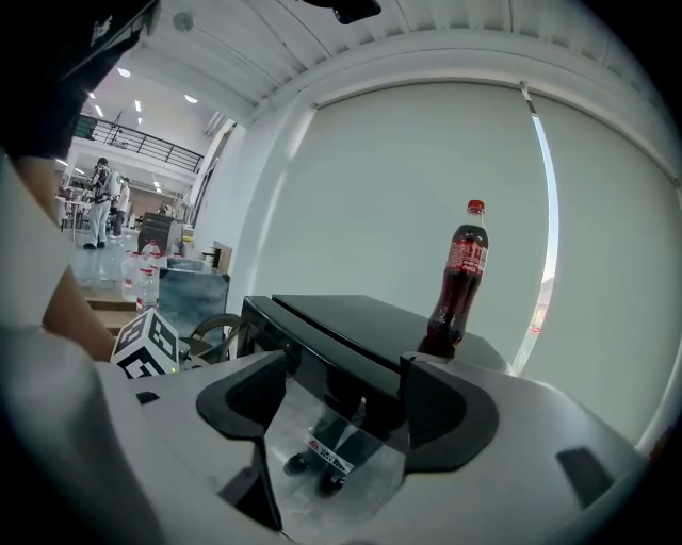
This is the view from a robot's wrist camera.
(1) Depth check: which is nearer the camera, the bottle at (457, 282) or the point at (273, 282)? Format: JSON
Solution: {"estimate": "bottle at (457, 282)"}
